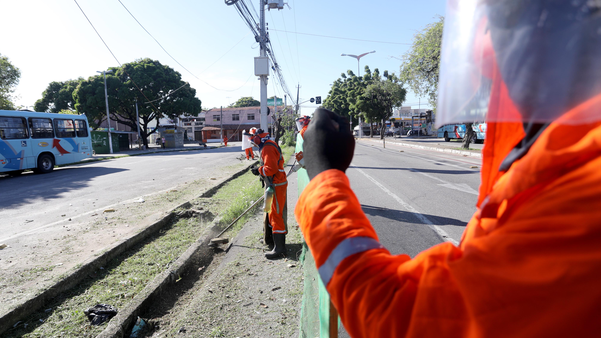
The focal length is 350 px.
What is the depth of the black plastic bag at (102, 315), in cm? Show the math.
Opposite edges: (90, 322), (116, 309)
Actual size ≈ 29.1 cm
Size in pixels = √((116 - 90)² + (322 - 309)²) = 29 px
Distance from the camera = focal length · actual size / size in pixels = 350 · 29.1 / 29 = 351.2 cm
